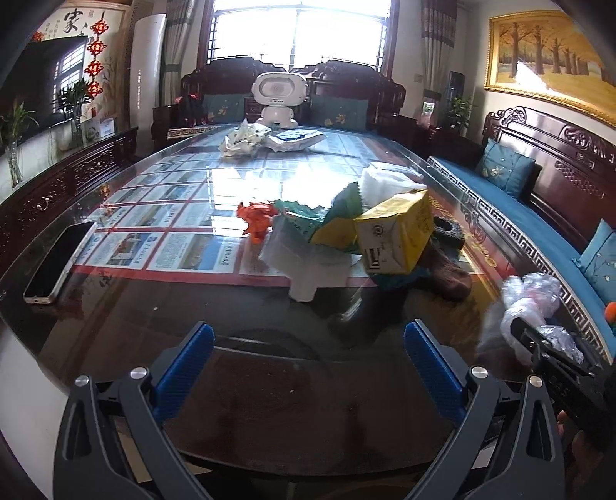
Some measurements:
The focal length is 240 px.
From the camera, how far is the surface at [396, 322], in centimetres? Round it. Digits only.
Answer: 19
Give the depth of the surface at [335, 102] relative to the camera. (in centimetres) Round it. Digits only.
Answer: 176
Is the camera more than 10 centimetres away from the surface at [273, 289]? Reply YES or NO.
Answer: YES
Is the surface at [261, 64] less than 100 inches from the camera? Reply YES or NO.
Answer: YES
